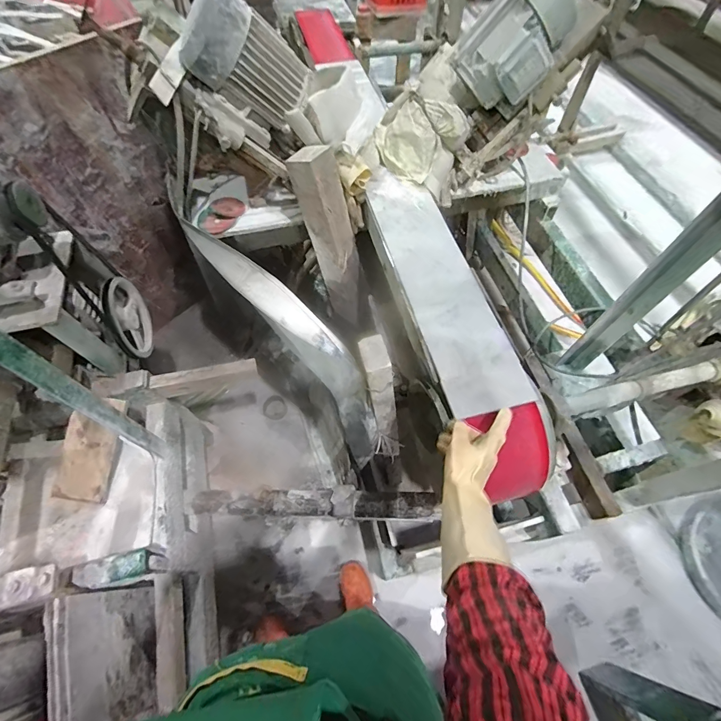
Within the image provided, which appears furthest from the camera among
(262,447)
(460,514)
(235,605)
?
(262,447)

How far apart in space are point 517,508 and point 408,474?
0.363 metres

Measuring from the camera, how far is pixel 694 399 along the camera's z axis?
875 millimetres

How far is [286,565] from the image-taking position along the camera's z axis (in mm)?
1163

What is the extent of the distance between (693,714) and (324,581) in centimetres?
89.9

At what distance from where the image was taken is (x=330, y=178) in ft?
2.644

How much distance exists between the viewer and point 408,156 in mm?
871

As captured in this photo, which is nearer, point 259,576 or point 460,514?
point 460,514

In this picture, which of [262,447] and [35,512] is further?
[262,447]

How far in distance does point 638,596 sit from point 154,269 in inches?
77.11

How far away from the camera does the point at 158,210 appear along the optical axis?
121.9 centimetres

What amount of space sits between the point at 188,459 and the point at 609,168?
266.9 cm

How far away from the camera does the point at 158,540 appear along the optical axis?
0.833 meters

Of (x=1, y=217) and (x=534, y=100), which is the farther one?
(x=534, y=100)

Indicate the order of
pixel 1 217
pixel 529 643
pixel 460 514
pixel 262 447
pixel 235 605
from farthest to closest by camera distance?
pixel 262 447 → pixel 235 605 → pixel 1 217 → pixel 460 514 → pixel 529 643

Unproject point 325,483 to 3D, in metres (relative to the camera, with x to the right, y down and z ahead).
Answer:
(-0.126, 0.435, 1.298)

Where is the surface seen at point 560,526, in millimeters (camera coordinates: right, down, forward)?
(433, 360, 793)

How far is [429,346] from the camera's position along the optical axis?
2.253 feet

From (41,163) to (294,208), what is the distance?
621 mm

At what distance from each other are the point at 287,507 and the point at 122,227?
1.011 meters

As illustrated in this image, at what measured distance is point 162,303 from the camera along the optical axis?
145.9cm

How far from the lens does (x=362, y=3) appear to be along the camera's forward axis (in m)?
1.709

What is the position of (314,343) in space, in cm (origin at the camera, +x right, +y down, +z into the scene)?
(-10.1, -3.7, 80.3)
